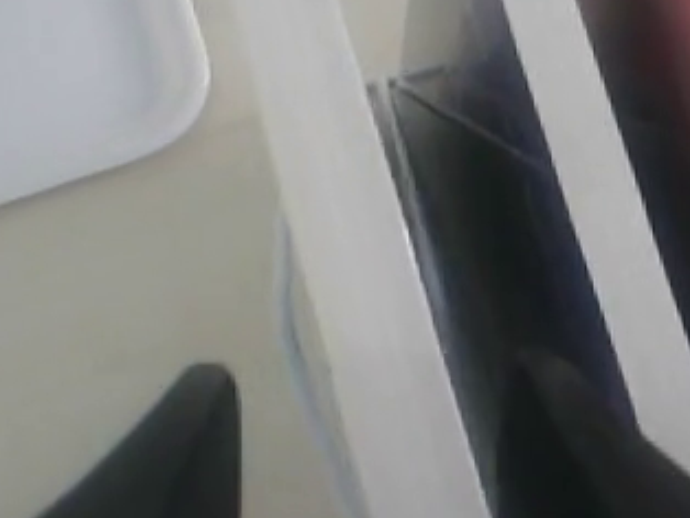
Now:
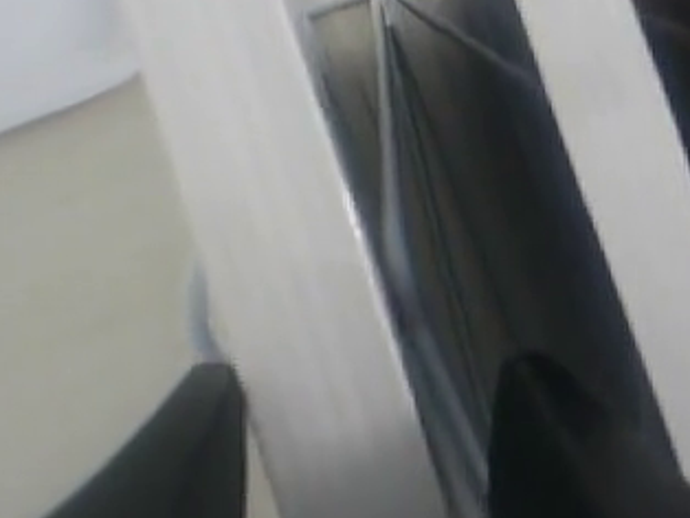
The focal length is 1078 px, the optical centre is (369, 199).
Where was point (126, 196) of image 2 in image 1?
[156, 249]
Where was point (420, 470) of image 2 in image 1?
[461, 433]
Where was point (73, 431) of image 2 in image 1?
[98, 455]
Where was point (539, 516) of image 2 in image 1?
on the gripper
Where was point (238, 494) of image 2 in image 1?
on the gripper
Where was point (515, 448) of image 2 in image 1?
on the gripper
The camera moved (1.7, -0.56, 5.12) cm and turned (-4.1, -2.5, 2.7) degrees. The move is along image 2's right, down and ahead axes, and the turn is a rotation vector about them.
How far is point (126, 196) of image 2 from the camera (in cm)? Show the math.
Match in image 1: (156, 249)
Lens distortion: small
Without the rotation = (156, 249) rotated by (4.1, 2.5, -2.7) degrees = (205, 181)
Disparity in x = 205 − 126 = 79 px
Pixels from centre = 205 − 369 = -164 px
Depth = (focal length × move right − pixels from centre × move ahead) ÷ disparity = (1078 × 1.7 − (-164) × 5.12) ÷ 79 = (1832.6 − (-839.68)) ÷ 79 = 2672.28 ÷ 79 = 33.8 cm
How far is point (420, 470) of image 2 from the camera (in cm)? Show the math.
Match in image 1: (461, 433)
Lens distortion: small
Without the rotation = (461, 433) rotated by (4.1, 2.5, -2.7) degrees = (516, 349)
Disparity in y = 349 − 470 = -121 px
Pixels from centre = 349 − 199 = 150 px
Depth = (focal length × move down − pixels from centre × move ahead) ÷ disparity = (1078 × (-0.56) − 150 × 5.12) ÷ (-121) = (-603.68 − 768) ÷ (-121) = -1371.68 ÷ (-121) = 11.3 cm
